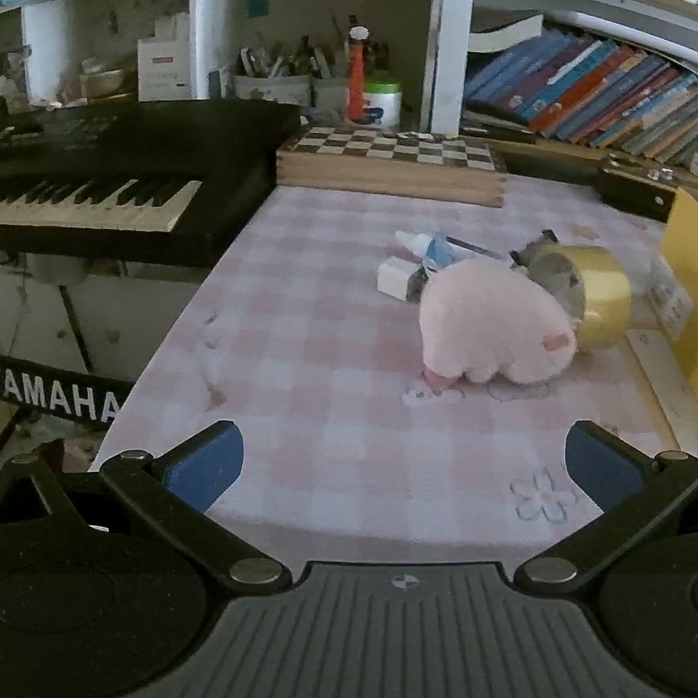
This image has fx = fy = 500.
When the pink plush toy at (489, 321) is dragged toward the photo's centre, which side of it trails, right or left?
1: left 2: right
2: right
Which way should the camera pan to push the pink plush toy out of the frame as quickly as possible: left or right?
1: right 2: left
2: left
